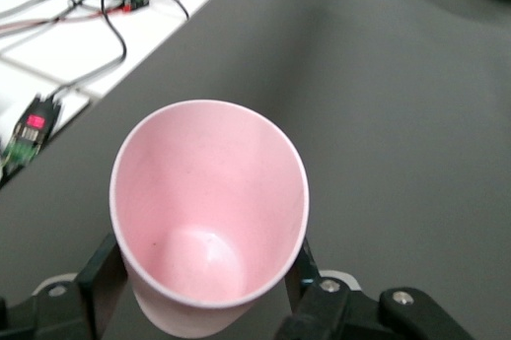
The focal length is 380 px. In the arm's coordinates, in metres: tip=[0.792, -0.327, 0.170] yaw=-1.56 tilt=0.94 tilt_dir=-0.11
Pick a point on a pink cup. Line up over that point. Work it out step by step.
Pink cup: pixel (207, 206)
Going straight down, the gripper lands at: (202, 284)
Offset right in the picture ≈ -0.001 m
Offset up in the picture ≈ 0.028 m
Picture right, in the arm's axes = (cos(yaw), sin(yaw)) = (cos(-1.56), sin(-1.56)) = (0.011, -1.000)
Picture up, in the arm's axes = (-sin(yaw), cos(yaw)) = (1.000, 0.011)
Move = offset right * picture right + offset up * picture up = -0.001 * (0.011, -1.000) + 0.028 * (1.000, 0.011) = (0.028, 0.001) m
New position = tip + move = (0.792, -0.327) + (0.028, 0.001) = (0.820, -0.326) m
Length of the move = sqrt(0.028^2 + 0.001^2) = 0.028 m
Lined up before moving (within 0.02 m)? 0.028 >= 0.02, so no
